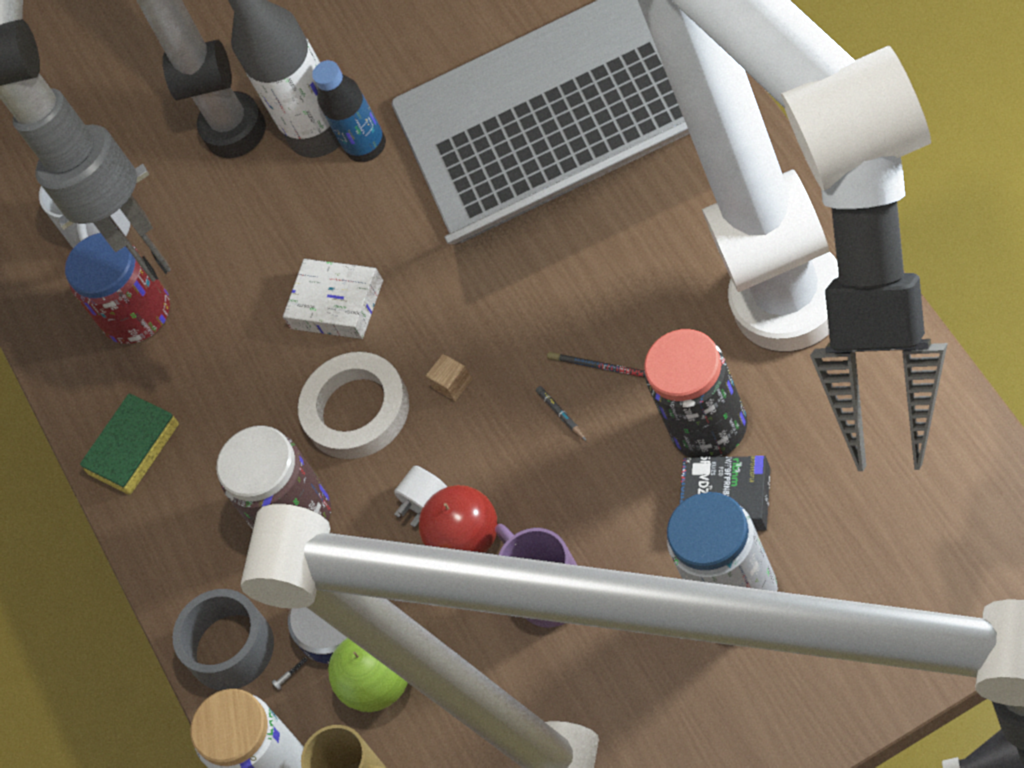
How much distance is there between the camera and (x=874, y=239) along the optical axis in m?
2.365

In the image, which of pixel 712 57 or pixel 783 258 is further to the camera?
pixel 783 258

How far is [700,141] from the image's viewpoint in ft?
8.672

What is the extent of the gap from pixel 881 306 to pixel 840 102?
183mm

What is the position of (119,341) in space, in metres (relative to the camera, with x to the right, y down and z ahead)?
(-0.434, -0.047, 3.084)

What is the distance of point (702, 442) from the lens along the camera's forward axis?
279.2 cm

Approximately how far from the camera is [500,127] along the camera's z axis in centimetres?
308.6

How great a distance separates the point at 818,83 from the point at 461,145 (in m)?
0.807

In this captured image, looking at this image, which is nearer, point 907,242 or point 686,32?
point 686,32

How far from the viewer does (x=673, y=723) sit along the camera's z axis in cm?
270.5

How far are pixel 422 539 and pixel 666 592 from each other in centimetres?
73.0

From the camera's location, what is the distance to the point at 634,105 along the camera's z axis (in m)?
3.052

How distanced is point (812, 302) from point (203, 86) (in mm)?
725

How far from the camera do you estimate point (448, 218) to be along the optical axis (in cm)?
304.5

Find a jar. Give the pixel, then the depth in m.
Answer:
[242,733], 2.661 m

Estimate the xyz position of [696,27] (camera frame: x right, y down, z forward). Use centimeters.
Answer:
(16.7, -32.3, 252.6)

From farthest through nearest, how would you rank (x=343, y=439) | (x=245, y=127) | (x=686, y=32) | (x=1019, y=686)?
(x=245, y=127)
(x=343, y=439)
(x=686, y=32)
(x=1019, y=686)

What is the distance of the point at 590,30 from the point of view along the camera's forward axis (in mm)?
3118
